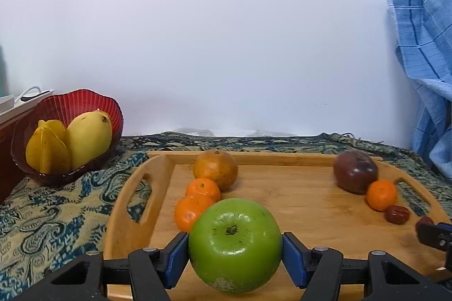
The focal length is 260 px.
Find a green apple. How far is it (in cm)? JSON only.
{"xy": [234, 245], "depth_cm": 12.2}
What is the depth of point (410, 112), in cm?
63.4
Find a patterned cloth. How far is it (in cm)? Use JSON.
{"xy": [39, 219], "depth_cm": 25.4}
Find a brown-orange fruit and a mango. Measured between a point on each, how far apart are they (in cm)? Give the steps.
Brown-orange fruit: pixel (216, 169), depth ≈ 29.3 cm
Mango: pixel (88, 139), depth ≈ 33.7 cm
Gap across the image ≈ 19.9 cm
Depth gap = 33.7 - 29.3 = 4.4 cm
Total distance = sqrt(gap across the image^2 + depth gap^2) = sqrt(19.9^2 + 4.4^2) = 20.4 cm
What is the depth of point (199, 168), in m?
0.30
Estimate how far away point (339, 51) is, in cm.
55.2
